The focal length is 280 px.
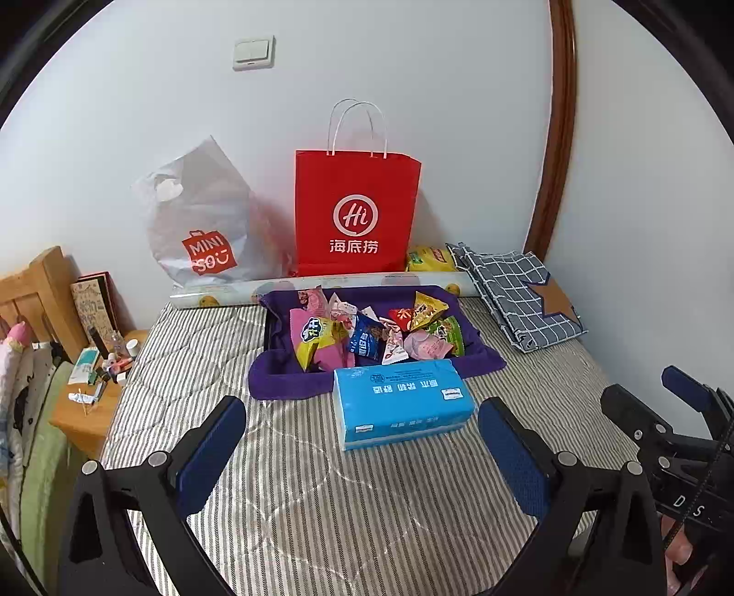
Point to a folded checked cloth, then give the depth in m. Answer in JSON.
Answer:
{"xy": [519, 294], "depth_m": 0.572}

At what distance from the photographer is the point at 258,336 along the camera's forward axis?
1.473ft

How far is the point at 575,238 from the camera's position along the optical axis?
23.09 inches

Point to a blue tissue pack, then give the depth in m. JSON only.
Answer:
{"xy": [402, 401], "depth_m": 0.298}

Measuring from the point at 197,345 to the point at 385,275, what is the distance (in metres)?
0.374

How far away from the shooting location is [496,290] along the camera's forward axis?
1.704ft

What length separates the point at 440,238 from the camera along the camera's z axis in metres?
0.711

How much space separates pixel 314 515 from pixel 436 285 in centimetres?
46.4

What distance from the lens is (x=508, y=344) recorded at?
0.484 meters

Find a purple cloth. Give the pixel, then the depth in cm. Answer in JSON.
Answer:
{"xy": [275, 381], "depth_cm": 33.7}

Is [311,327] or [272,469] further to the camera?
[311,327]

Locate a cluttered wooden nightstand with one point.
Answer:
(92, 390)

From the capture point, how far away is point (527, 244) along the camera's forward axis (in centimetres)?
75.0

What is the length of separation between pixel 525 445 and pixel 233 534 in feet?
0.935

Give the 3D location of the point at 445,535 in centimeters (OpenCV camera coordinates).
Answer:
(8.7, 22.6, 22.1)

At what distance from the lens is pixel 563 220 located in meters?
0.623

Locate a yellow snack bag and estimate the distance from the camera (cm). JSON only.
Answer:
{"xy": [429, 259], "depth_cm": 63.3}

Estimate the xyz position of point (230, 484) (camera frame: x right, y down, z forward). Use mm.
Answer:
(-144, 182, 247)

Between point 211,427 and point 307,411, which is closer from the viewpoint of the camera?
point 211,427

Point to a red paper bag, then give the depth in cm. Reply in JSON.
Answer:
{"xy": [356, 216], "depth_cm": 50.9}

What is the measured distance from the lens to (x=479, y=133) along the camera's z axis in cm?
54.4

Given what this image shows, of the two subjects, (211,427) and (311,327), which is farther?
(311,327)

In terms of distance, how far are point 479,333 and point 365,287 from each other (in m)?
0.223
